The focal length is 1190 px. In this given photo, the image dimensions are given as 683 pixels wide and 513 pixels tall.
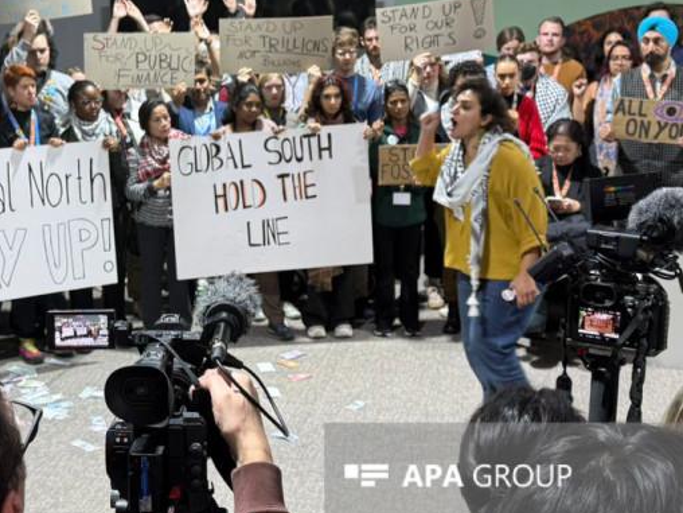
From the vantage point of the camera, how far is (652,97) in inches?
321

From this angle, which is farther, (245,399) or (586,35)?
(586,35)

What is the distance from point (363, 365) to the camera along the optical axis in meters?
7.05

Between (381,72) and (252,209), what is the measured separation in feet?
8.28

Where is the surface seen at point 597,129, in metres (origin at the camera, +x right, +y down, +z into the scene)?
(1.65, -0.82, 8.20)

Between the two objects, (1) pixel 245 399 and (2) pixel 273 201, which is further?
(2) pixel 273 201

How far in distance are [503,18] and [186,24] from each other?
3.18m

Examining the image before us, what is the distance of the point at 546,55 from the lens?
940 centimetres

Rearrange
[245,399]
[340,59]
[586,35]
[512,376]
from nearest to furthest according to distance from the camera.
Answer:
[245,399]
[512,376]
[340,59]
[586,35]

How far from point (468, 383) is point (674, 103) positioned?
2.33 m

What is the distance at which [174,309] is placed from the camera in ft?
24.2

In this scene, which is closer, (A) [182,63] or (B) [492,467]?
(B) [492,467]

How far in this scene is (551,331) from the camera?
7.48 meters

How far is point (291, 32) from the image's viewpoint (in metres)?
7.45

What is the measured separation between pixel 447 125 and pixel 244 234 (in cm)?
144

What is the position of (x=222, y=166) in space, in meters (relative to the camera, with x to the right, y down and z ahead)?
(-0.72, -0.54, 7.17)

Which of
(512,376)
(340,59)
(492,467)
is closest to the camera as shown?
(492,467)

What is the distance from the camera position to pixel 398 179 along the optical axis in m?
7.44

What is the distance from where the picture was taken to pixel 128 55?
7.27 metres

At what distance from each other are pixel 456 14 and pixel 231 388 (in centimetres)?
619

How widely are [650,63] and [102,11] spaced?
6590 mm

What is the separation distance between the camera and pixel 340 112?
300 inches

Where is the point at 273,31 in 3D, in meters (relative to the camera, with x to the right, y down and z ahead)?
(-0.43, -1.39, 7.46)
